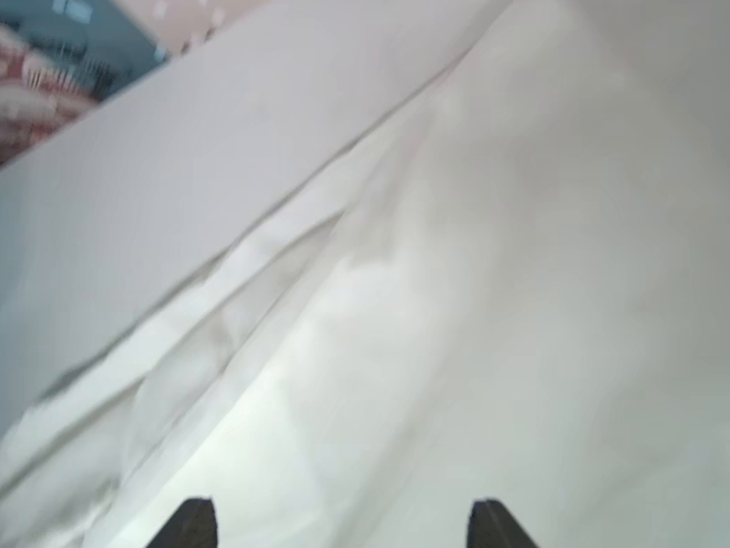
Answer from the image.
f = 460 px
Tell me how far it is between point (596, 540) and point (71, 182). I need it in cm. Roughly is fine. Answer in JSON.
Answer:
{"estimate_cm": 41}
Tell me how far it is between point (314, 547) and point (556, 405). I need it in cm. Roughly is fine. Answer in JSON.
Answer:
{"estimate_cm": 13}
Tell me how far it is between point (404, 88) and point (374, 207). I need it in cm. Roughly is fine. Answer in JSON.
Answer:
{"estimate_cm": 7}
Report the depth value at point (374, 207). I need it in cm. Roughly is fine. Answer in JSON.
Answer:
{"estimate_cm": 25}
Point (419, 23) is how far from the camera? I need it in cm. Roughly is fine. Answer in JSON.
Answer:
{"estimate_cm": 26}
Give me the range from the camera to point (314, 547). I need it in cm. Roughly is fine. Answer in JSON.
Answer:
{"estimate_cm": 23}
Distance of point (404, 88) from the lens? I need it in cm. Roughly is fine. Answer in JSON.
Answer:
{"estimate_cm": 26}
